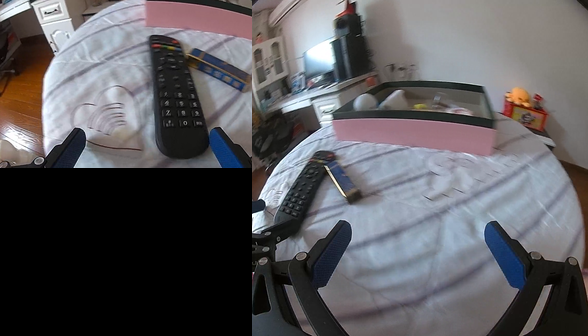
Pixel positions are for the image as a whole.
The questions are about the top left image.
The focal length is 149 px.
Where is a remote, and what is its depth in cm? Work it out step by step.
Position in the image: (175, 94)
Edges: (153, 97), (197, 95)
Size in pixels = sqrt((197 - 153)**2 + (97 - 95)**2) = 44 px
True size ~ 3.9 cm
Distance = focal length * true size / size in pixels = 149 * 3.9 / 44 = 13.2 cm
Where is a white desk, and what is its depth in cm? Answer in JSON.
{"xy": [53, 7], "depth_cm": 71.8}
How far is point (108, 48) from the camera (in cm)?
18.4
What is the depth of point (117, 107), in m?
0.130
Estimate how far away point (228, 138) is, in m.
0.085
